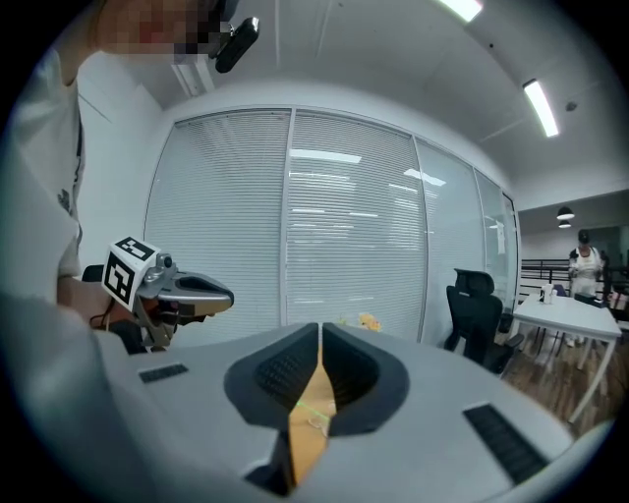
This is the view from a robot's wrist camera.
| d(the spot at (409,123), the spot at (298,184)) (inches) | 54.0 |
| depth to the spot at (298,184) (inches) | 35.4 |
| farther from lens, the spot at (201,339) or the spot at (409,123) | spot at (409,123) |
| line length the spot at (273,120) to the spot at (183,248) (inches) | 44.1 |
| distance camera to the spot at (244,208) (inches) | 33.4 |
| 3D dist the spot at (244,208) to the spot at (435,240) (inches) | 58.7 |
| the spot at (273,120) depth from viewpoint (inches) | 34.9 |
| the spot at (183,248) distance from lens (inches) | 30.6 |
